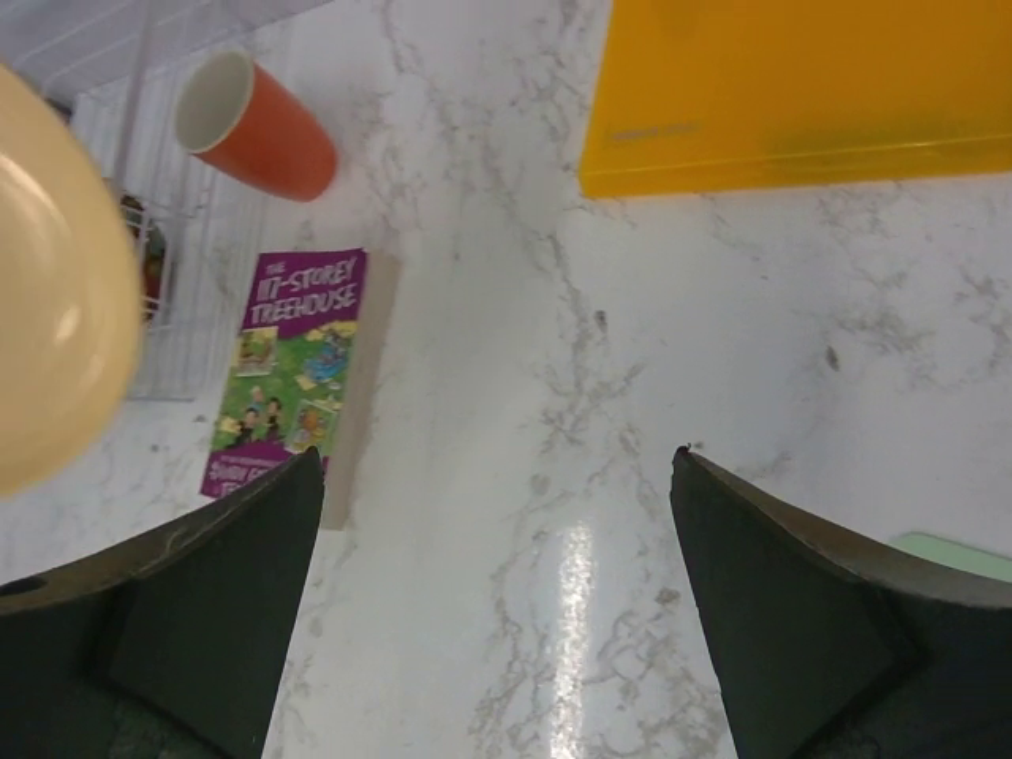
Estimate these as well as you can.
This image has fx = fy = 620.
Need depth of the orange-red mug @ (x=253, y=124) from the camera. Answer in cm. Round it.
The orange-red mug @ (x=253, y=124) sits about 43 cm away.

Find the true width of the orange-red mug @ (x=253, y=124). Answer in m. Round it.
Close to 0.08 m.

